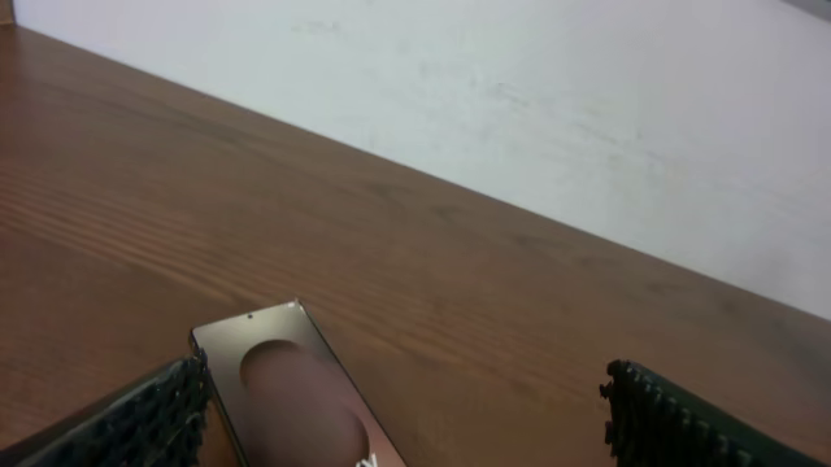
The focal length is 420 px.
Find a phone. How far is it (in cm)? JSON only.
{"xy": [301, 422], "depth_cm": 24.4}
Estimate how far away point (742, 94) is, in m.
0.542
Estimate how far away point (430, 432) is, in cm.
27.5
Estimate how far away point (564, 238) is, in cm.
60.6
